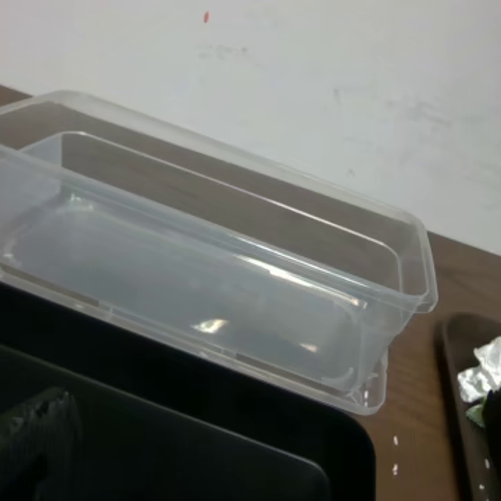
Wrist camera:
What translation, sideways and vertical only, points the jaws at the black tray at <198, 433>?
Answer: Left: 0.05 m; down: 0.14 m
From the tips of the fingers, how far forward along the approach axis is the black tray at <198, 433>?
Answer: About 0.12 m
